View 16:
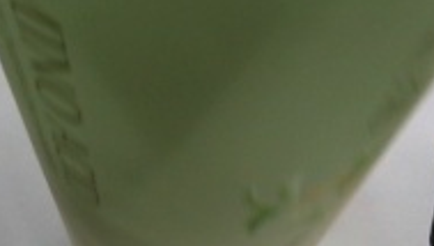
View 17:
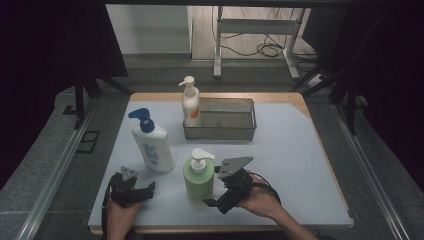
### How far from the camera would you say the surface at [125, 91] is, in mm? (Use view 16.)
about 60 mm

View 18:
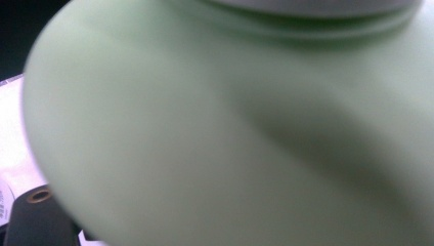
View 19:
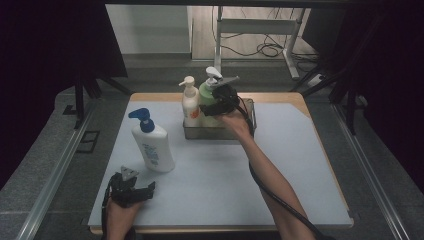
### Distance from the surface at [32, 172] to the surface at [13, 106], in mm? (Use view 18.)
about 117 mm

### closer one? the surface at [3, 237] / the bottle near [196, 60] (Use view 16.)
the bottle near [196, 60]

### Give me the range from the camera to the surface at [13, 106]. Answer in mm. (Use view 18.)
about 300 mm

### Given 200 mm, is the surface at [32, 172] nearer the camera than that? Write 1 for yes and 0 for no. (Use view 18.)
0

